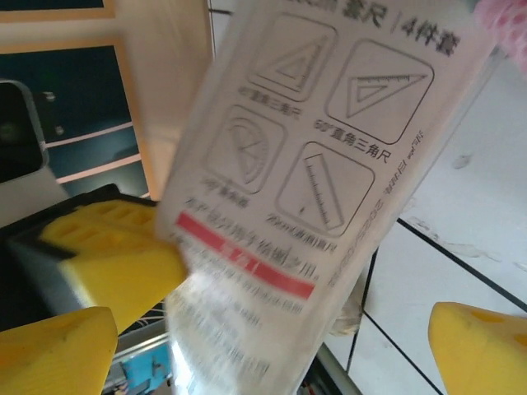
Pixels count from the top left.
Q: If I'm the end effector, what's the offset to the packet at (321, 140) from my fingertips?
A: I'd say 0.015 m right, 0.045 m up and 0.028 m forward.
